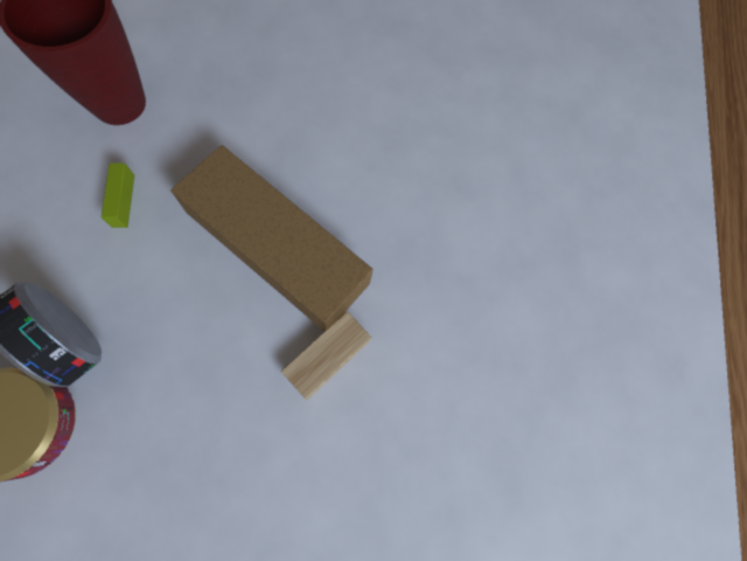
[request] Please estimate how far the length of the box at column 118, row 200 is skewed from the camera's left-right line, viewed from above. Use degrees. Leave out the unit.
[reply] 88
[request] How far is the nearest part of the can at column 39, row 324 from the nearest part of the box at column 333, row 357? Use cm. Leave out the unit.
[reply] 14
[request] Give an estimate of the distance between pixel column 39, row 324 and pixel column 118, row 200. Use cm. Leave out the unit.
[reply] 14
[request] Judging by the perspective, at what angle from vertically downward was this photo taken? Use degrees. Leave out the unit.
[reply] 17
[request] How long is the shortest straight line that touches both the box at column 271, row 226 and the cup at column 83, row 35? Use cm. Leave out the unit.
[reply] 10
